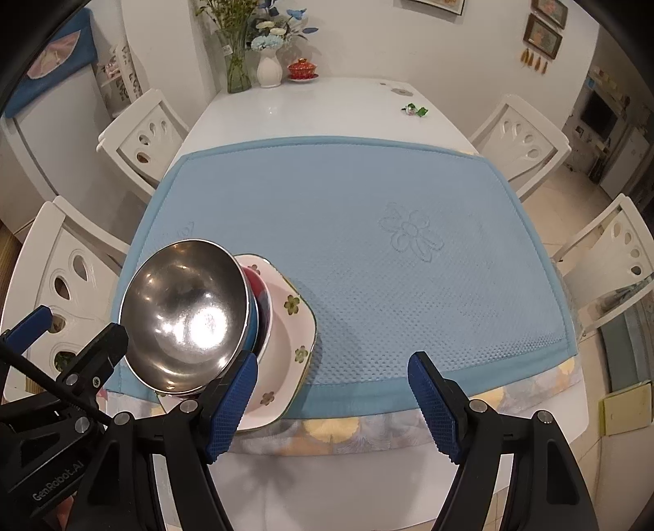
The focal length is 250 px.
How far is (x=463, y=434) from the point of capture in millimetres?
63

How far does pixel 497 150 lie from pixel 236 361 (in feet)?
3.320

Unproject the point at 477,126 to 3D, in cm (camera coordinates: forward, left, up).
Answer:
(91.3, -75.0, 82.5)

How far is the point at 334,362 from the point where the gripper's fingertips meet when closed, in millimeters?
140

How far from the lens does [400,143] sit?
459 mm

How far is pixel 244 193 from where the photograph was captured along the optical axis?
1.229ft

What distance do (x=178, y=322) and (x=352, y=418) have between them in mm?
193

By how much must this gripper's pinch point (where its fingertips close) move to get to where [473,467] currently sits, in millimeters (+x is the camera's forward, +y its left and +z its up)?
(-82, -38, -12)

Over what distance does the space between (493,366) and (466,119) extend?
121.1 cm

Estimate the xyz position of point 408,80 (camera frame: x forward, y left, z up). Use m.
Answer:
(0.744, -0.333, 0.879)

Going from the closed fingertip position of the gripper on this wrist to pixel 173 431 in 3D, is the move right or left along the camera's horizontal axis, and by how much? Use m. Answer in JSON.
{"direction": "left", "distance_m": 0.050}

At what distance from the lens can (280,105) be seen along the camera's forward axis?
1.869 ft

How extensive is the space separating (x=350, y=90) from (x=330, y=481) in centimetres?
97.5

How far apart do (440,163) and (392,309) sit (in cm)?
35.6

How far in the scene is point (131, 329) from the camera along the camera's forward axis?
15.5 centimetres

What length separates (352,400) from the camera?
244 mm

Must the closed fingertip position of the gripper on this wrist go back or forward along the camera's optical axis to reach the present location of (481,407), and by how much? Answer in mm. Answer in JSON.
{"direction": "back", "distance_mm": 59}

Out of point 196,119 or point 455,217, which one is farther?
point 196,119

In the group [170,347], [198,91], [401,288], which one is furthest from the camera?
[198,91]

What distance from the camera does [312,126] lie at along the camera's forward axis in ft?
1.630

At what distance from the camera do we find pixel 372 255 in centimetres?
32.7

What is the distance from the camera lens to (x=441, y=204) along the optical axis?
1.244ft

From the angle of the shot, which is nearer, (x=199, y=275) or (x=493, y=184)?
(x=199, y=275)

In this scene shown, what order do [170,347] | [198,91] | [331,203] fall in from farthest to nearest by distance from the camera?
[198,91] → [331,203] → [170,347]

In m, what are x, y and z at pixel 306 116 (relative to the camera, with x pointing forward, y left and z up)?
(0.529, 0.059, 0.441)

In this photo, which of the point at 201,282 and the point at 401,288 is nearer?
the point at 201,282

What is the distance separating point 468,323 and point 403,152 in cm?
35.9
